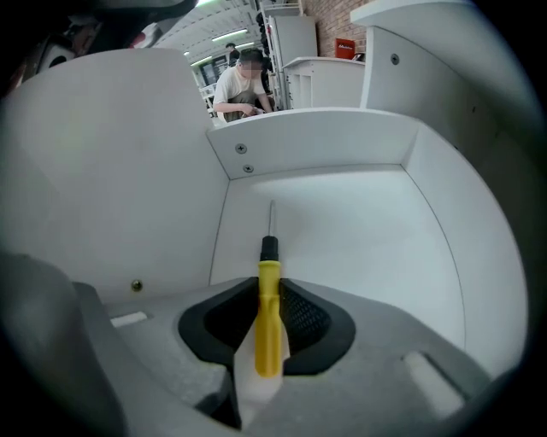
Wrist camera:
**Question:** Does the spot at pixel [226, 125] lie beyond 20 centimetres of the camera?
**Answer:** no

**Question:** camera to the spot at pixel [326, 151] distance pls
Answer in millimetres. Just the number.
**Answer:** 153

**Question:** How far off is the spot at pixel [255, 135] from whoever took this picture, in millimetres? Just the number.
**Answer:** 139

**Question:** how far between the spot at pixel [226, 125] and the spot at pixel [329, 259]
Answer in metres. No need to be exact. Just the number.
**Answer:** 0.19

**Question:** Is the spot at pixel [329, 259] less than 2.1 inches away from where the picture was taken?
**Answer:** no

